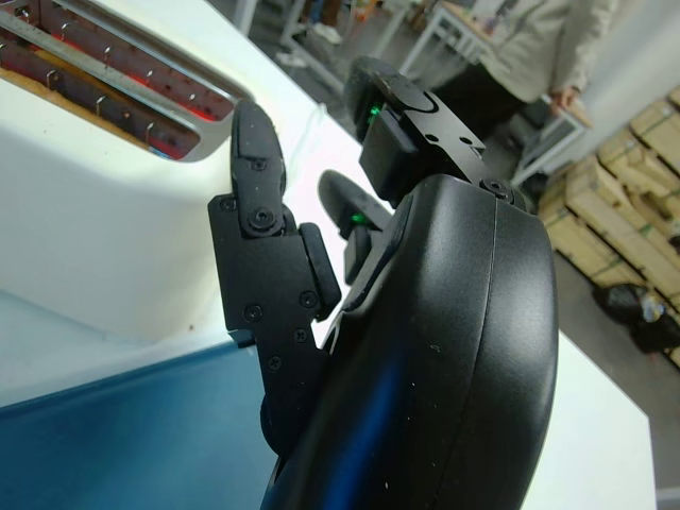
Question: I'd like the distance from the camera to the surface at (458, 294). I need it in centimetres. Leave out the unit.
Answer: 6.0

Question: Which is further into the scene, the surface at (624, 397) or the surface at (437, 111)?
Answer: surface at (624, 397)

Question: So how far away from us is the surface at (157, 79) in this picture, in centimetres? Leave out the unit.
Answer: 18.8

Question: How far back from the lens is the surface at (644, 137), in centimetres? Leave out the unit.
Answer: 229.6

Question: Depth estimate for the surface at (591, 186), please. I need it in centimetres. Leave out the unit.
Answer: 228.9

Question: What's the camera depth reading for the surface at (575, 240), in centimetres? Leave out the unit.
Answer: 245.8

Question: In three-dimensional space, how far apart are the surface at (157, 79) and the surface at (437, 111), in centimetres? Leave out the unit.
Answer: 17.1

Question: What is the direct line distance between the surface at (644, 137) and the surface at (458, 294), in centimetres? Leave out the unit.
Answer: 330.5

